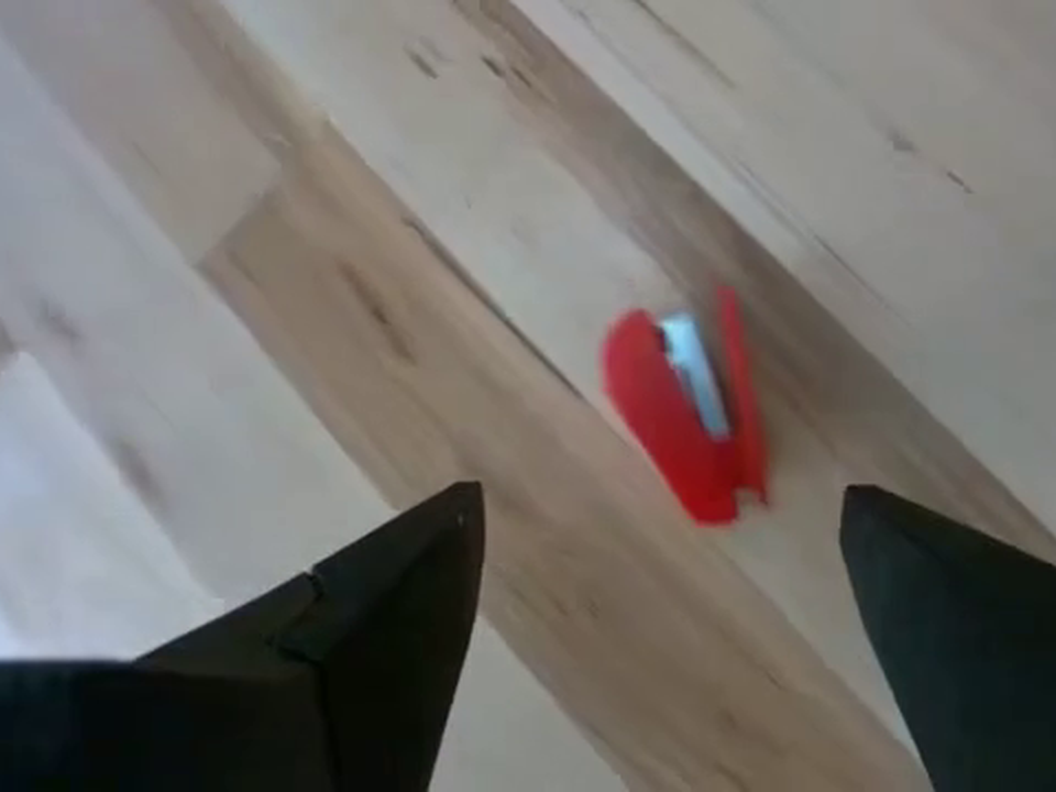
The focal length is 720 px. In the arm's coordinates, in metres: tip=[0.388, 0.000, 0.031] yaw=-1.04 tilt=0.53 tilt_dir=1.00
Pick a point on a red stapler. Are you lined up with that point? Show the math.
Red stapler: pixel (683, 405)
Spot straight below the gripper: (697, 521)
Offset right in the picture ~ -0.001 m
Offset up in the picture ~ 0.019 m
Picture right, in the arm's axes = (cos(yaw), sin(yaw)) = (cos(-1.04), sin(-1.04)) = (0.506, -0.862)
Picture up, in the arm's axes = (-sin(yaw), cos(yaw)) = (0.862, 0.506)
Move = offset right * picture right + offset up * picture up = -0.001 * (0.506, -0.862) + 0.019 * (0.862, 0.506) = (0.016, 0.010) m
New position = tip + move = (0.388, 0.000) + (0.016, 0.010) = (0.404, 0.010) m
Distance to move = sqrt(0.016**2 + 0.010**2) = 0.019 m
Lined up (within 0.02 m)? 0.019 < 0.02, so yes
